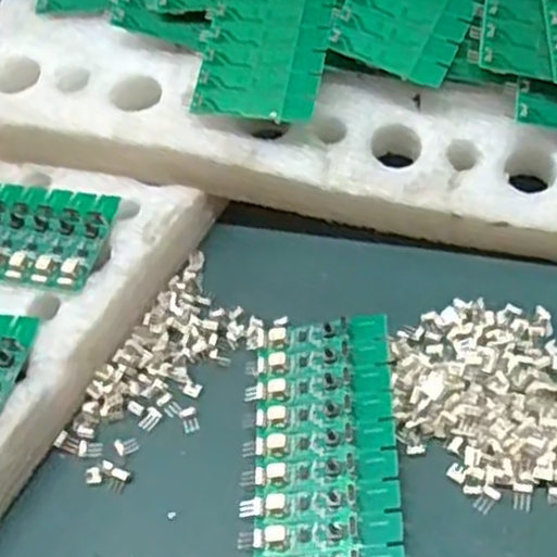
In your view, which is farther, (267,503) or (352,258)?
(352,258)

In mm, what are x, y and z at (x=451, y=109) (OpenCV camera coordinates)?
(90, -88, 415)

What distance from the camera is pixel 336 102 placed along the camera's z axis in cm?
42.3

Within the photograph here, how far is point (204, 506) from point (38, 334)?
11.4 cm

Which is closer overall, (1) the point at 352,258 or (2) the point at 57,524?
(2) the point at 57,524

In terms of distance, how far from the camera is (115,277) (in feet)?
1.301

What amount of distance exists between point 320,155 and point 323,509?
182mm

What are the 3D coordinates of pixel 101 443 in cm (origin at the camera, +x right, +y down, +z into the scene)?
(-8.3, 7.8, 37.1)

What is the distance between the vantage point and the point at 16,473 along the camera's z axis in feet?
1.161

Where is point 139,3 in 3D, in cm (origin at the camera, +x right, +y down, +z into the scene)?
(-7.4, -14.7, 44.3)

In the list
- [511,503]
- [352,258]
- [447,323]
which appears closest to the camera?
[511,503]

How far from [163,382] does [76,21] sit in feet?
0.714

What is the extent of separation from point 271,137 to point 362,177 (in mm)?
52

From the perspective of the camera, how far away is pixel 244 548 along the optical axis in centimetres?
32.7

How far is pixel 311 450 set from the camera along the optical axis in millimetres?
343

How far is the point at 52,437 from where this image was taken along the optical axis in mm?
371

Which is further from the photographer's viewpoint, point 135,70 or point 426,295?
point 135,70

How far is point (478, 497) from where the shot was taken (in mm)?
326

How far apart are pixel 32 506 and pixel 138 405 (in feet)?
0.214

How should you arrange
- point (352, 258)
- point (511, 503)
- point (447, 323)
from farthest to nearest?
point (352, 258), point (447, 323), point (511, 503)

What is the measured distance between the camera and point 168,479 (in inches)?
13.97

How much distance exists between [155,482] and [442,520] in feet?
0.423

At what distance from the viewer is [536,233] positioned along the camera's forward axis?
0.385 m
